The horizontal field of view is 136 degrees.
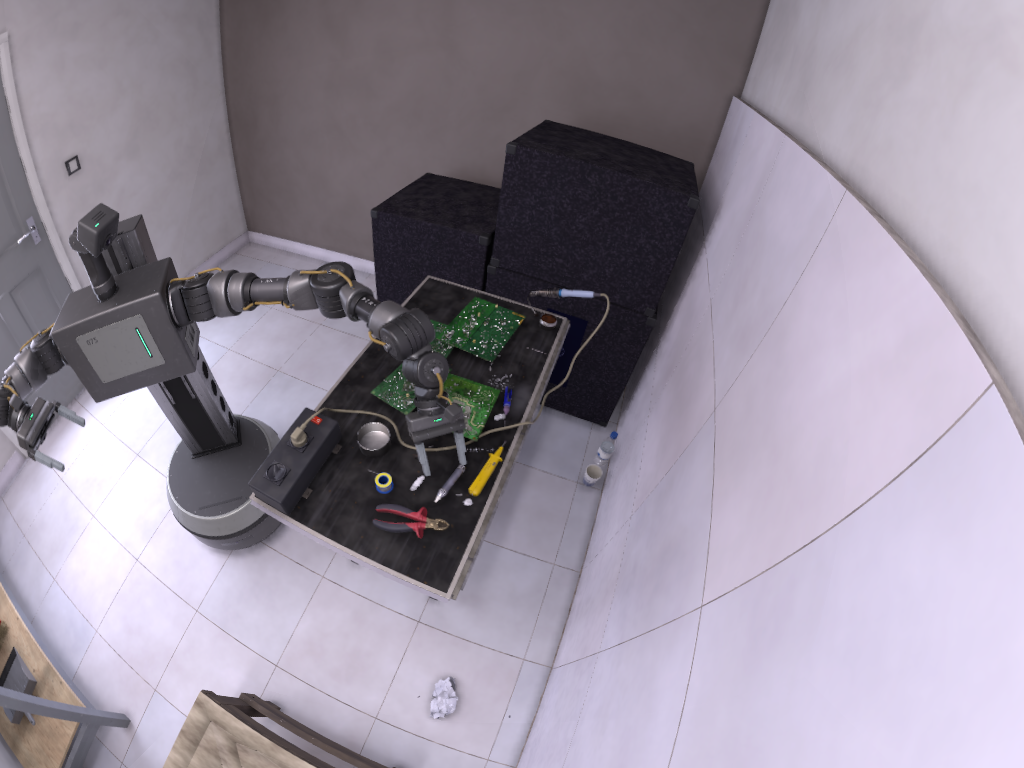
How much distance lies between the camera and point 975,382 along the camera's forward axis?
0.189m

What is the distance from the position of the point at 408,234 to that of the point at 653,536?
1.420 m

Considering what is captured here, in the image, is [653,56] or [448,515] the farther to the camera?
[653,56]

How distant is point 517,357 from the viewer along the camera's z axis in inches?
47.83

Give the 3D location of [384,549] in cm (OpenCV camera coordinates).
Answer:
(-25.6, 33.3, 80.0)

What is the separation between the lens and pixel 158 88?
1.457 metres

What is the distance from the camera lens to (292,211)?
2501mm

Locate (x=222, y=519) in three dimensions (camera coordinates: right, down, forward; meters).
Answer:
(-1.026, 0.480, 1.240)

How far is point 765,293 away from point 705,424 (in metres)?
0.297

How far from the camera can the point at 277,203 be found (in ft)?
8.162

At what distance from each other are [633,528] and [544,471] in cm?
79.1

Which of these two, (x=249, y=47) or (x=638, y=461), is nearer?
(x=638, y=461)

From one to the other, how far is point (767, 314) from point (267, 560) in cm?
178.0

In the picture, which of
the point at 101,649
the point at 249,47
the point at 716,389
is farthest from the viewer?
the point at 249,47

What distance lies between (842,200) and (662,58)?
1382mm

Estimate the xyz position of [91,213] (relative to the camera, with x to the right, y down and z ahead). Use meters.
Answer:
(-0.900, -0.365, 0.556)

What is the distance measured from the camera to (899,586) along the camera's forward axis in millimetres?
209

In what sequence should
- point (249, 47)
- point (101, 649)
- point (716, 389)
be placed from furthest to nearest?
point (249, 47), point (101, 649), point (716, 389)

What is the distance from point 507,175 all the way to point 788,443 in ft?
4.045

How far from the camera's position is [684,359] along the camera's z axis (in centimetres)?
119.5

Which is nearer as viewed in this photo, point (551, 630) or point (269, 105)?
point (551, 630)

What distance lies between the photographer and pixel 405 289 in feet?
6.118

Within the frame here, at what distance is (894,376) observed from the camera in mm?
298
